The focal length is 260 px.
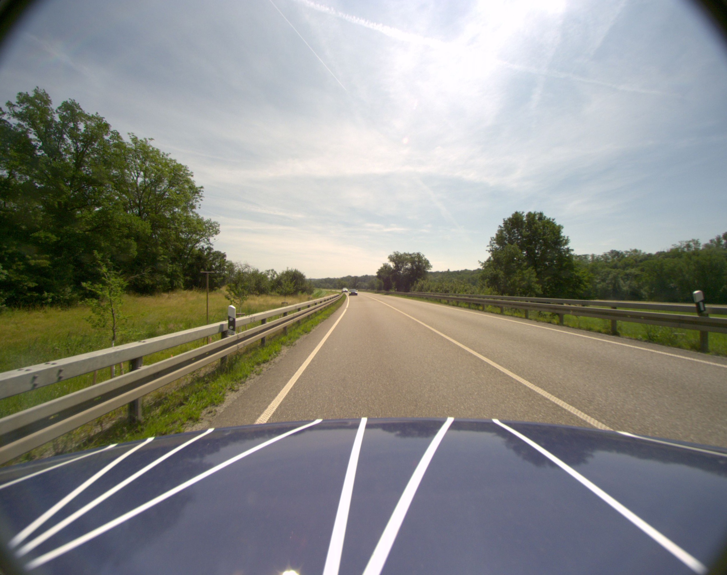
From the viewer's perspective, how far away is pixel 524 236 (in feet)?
155

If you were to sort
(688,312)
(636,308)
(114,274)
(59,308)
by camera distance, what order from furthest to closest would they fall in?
(114,274), (59,308), (636,308), (688,312)

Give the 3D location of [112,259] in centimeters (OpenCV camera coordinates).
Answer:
(-3220, -387, 3253)

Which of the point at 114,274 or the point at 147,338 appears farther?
the point at 114,274

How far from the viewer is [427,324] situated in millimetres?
10962

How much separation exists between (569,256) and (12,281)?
68123 mm

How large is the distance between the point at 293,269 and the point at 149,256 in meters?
29.9

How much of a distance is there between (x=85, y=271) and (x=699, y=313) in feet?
141

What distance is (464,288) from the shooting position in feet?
104

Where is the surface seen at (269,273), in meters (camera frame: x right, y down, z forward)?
(-25.22, -4.59, 67.34)

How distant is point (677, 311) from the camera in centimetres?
612

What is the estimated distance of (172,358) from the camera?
141 inches

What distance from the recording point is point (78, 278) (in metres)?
27.1

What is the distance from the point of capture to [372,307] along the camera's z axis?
2185 centimetres

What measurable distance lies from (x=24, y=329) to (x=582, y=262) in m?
65.3

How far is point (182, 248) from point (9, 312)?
24926mm

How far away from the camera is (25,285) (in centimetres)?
2090

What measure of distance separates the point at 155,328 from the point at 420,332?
1943cm

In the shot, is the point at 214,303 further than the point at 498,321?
Yes

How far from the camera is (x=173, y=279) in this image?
40.1m

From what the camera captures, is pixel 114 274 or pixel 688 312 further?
pixel 114 274

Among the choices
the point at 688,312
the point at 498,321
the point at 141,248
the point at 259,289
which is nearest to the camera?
the point at 688,312

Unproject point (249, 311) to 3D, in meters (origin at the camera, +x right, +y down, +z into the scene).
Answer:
(-13.67, 2.51, 30.22)
